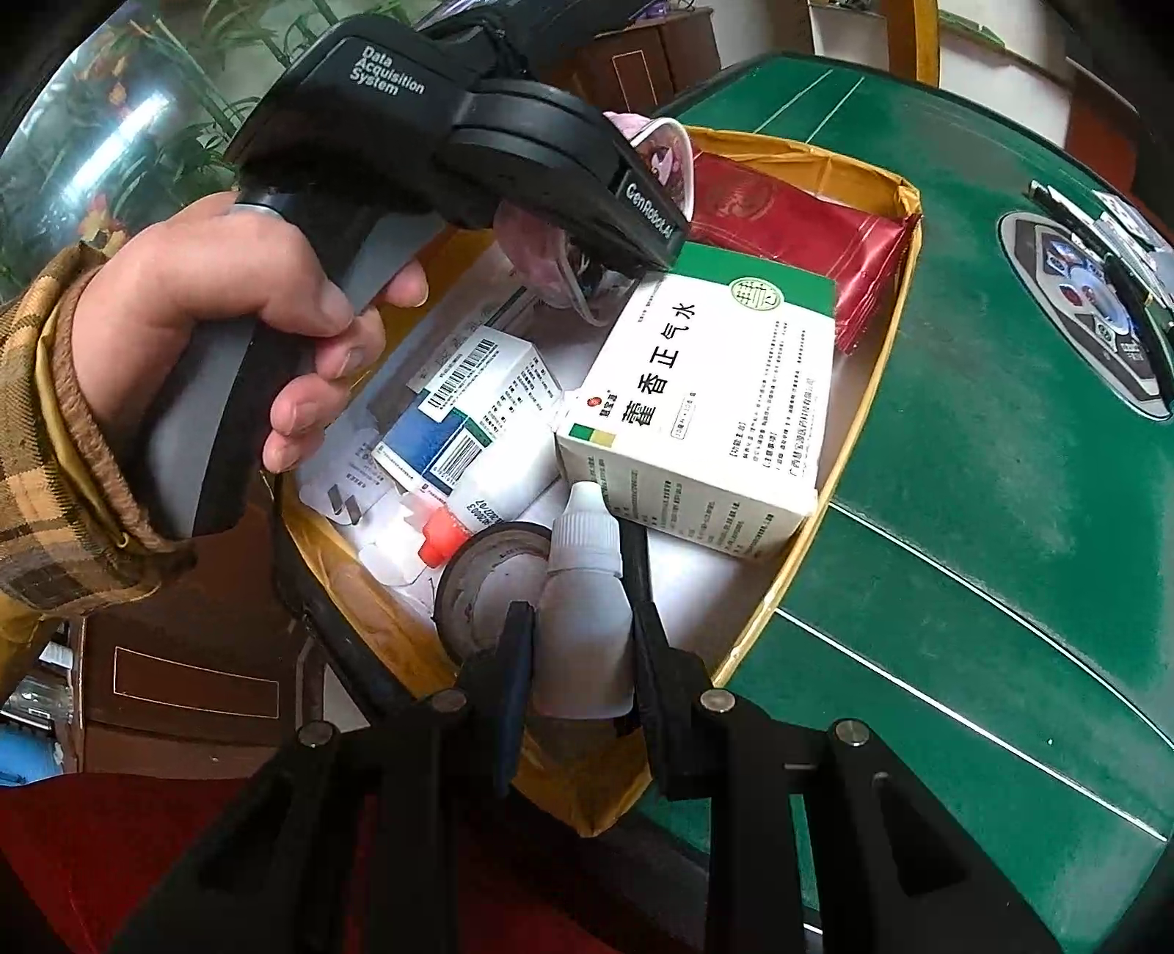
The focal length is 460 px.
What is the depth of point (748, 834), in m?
0.046
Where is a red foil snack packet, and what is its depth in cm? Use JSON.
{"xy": [743, 210], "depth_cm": 17.4}
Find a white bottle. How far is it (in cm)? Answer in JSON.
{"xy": [585, 614], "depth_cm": 11.0}
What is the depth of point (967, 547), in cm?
12.6
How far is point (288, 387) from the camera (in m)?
0.097
